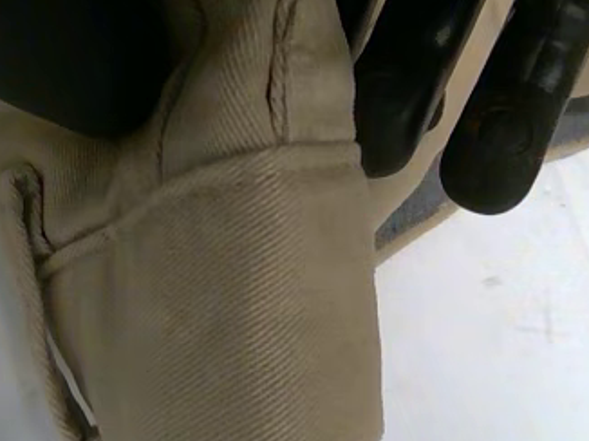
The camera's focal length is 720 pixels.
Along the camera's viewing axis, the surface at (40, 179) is 12.2 cm out.
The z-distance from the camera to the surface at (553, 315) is 22.2 cm.
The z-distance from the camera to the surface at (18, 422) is 13.0 cm.
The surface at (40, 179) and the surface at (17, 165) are 0.6 cm apart.
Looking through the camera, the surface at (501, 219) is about 21.7 cm away.
